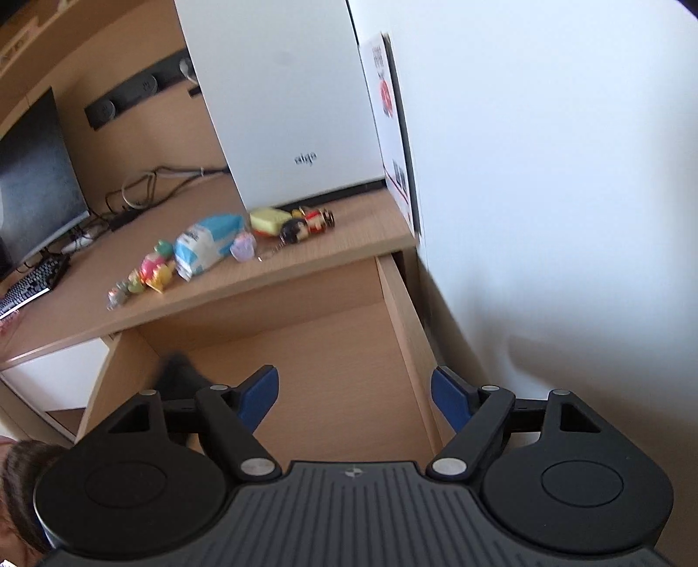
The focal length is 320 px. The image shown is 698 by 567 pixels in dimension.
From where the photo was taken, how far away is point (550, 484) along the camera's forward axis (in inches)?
1.85

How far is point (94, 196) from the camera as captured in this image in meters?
0.739

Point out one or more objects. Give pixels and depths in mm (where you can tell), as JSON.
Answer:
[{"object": "desk", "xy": [340, 244], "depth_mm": 365}, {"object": "blue-white pouch", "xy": [205, 247], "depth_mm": 394}, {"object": "white computer case", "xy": [284, 96], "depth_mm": 359}, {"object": "yellow-green block", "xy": [268, 220], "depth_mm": 404}, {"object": "white wall", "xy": [545, 175]}, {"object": "purple shell toy", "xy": [243, 247], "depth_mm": 390}]

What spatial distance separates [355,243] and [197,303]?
0.213 m

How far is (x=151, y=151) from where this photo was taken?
27.74 inches

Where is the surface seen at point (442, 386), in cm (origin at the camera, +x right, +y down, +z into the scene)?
(3.1, 3.2, 11.3)

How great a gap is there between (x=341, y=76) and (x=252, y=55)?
12.1 cm

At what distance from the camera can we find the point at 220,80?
12.91 inches

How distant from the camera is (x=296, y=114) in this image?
1.238 feet

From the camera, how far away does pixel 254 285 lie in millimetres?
372

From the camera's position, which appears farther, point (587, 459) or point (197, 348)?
point (197, 348)

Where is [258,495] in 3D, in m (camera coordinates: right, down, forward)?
(-0.017, 0.035, 0.049)

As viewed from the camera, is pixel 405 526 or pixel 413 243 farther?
pixel 413 243

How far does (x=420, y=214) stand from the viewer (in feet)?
1.000

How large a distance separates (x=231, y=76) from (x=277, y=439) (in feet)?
1.481

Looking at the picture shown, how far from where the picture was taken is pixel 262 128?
38.3 centimetres

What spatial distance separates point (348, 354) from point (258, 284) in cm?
14.0
